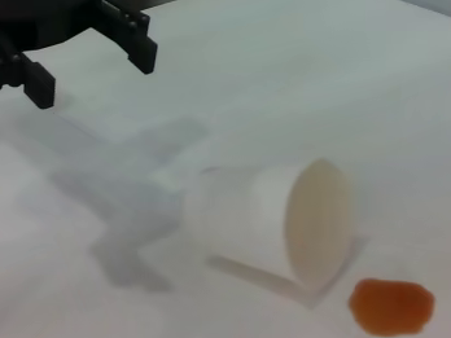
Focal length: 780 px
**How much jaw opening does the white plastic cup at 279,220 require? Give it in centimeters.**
around 6.4 centimeters

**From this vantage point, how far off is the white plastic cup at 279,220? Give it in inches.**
around 17.9 inches

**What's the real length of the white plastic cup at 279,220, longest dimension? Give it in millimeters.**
around 106 millimeters

